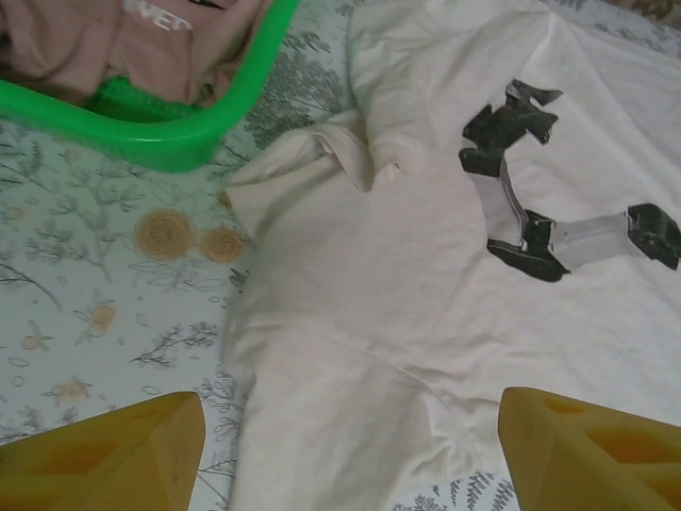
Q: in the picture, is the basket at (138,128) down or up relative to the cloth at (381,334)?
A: up
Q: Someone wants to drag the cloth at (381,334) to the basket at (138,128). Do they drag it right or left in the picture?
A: left
